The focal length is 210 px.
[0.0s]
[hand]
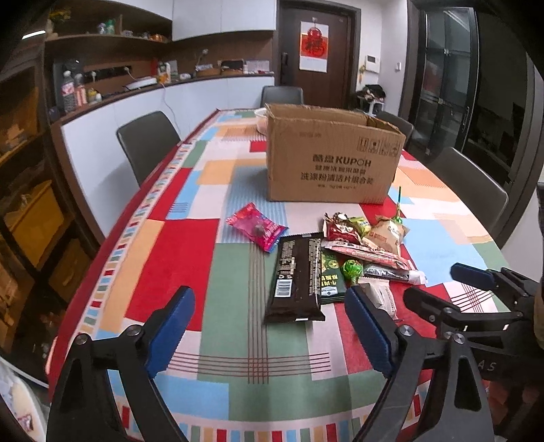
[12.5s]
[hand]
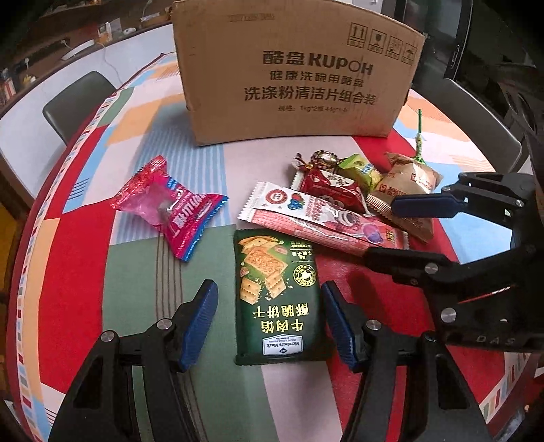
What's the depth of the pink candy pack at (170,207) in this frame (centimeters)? 12.7cm.
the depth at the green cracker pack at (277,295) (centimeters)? 11.5cm.
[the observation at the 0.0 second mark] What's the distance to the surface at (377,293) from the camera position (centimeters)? 20.2cm.
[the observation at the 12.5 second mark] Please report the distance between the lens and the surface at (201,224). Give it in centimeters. 13.6cm.
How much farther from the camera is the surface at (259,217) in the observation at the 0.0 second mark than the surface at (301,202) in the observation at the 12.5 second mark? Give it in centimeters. 15.3cm.
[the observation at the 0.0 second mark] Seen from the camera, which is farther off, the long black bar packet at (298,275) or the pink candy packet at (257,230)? The pink candy packet.
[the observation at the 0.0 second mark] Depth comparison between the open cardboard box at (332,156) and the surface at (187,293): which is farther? The open cardboard box at (332,156).
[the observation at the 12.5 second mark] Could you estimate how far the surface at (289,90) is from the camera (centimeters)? 15.3cm.
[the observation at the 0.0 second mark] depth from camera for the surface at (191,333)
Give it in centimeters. 19.2cm.
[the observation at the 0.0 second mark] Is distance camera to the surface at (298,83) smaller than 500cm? Yes.
